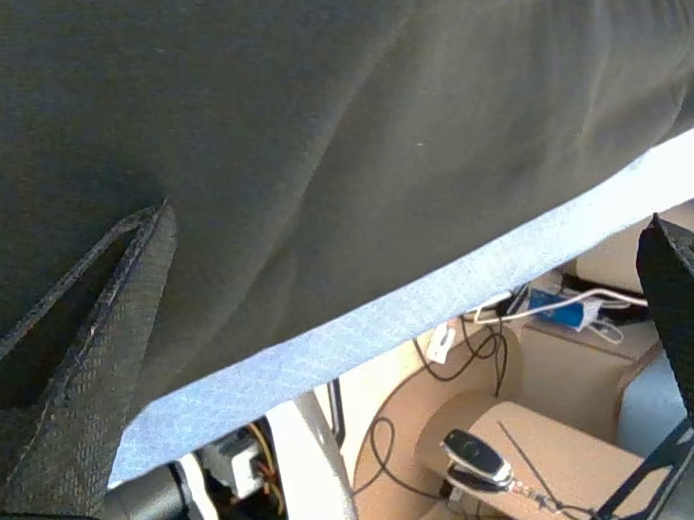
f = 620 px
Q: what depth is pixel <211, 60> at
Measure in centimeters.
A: Roughly 13.5 centimeters.
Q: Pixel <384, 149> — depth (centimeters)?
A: Roughly 19.3 centimeters.
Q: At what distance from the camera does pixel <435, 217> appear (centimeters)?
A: Roughly 23.4 centimeters.
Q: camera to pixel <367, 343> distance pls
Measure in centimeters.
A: Roughly 31.8 centimeters.
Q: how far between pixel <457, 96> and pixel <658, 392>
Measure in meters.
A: Roughly 1.240 meters.
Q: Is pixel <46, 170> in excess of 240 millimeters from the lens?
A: Nope.
